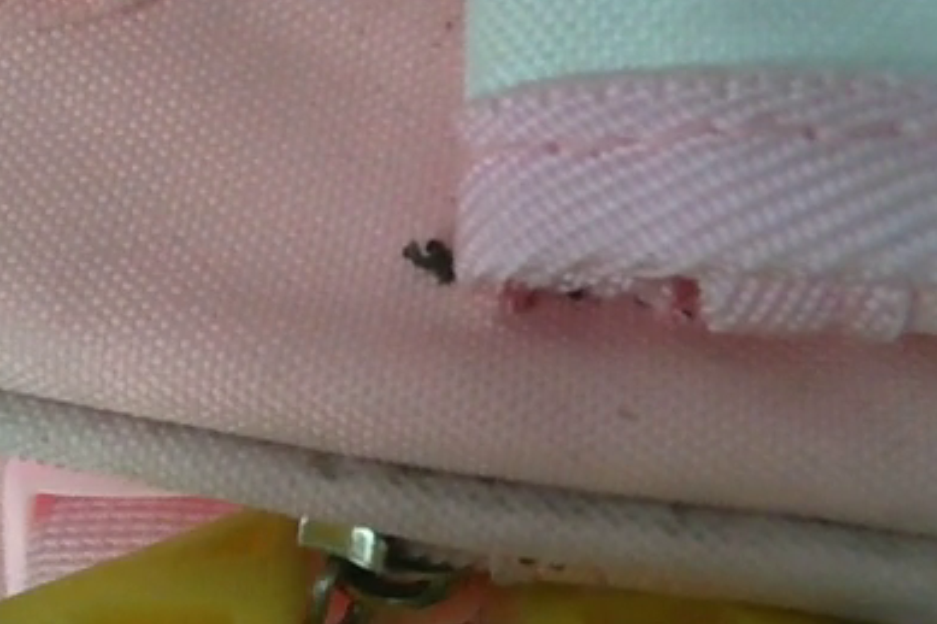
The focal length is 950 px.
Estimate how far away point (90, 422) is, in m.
0.07
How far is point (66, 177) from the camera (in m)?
0.07
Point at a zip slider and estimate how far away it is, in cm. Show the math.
Position in the image: (372, 579)
Opposite edges: (314, 585), (465, 577)
Span in the image = √((465 - 314)² + (585 - 577)²) = 151 px
Actual span ≈ 1.2 cm
Distance from the camera = focal length · actual span / span in the image = 950 · 1.2 / 151 = 7.5 cm
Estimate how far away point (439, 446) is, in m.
0.07
